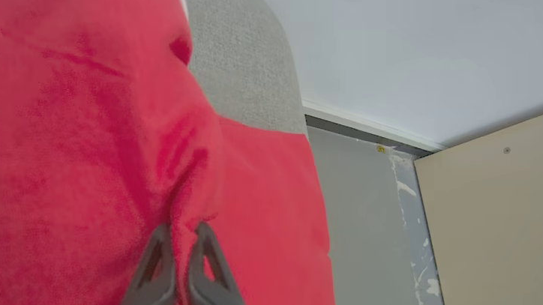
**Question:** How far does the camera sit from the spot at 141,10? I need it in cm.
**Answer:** From where the picture was taken, the spot at 141,10 is about 17.2 cm away.

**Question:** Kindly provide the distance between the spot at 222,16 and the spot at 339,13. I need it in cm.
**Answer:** The vector from the spot at 222,16 to the spot at 339,13 has a length of 31.2 cm.

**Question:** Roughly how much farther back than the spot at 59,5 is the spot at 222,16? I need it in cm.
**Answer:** The additional distance from the camera to the spot at 222,16, beyond the spot at 59,5, is 15.1 cm.

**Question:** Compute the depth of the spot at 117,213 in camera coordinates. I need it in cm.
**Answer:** From the viewpoint of this photo, the spot at 117,213 is 14.1 cm away.

